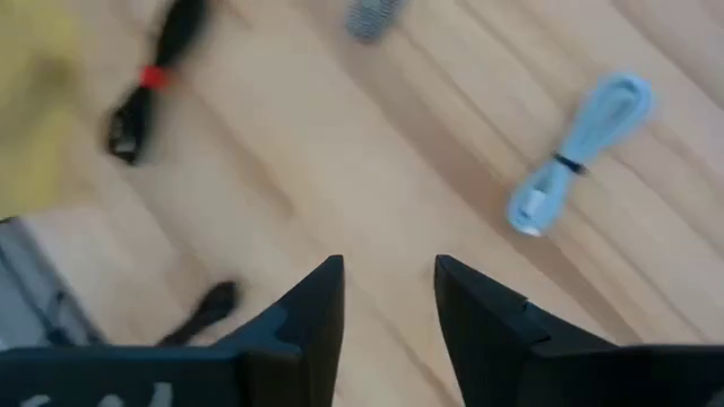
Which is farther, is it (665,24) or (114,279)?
(114,279)

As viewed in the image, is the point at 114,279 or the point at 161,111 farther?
the point at 114,279

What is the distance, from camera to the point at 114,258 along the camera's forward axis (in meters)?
0.421

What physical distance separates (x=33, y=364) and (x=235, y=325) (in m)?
0.363

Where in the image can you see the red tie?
[158,74]

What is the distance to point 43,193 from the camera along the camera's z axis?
43.3 centimetres

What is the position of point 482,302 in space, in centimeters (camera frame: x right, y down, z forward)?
(2.5, 1.9, 7.4)

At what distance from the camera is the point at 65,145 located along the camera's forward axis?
0.422m

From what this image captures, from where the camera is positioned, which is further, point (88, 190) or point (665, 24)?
point (88, 190)

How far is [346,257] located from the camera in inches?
12.25

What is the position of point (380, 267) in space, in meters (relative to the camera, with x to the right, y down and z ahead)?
(0.018, 0.050, 0.301)

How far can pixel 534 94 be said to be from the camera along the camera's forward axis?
24.2 cm

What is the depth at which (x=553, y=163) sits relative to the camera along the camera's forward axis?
9.35 inches

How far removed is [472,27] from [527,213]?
0.132 metres

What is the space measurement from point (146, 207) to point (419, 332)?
309mm

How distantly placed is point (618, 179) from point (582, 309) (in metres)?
0.092

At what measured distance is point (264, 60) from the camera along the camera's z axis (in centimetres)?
31.1

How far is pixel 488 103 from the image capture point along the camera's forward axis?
0.253m
